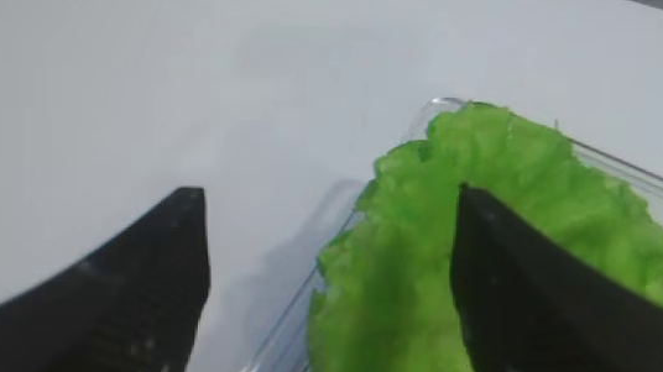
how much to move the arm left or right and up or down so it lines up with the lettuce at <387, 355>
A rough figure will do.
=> right: 1 cm and down: 4 cm
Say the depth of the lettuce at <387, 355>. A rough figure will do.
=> approx. 14 cm
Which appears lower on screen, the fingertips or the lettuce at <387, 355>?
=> the lettuce at <387, 355>
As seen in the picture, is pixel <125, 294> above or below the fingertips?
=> below
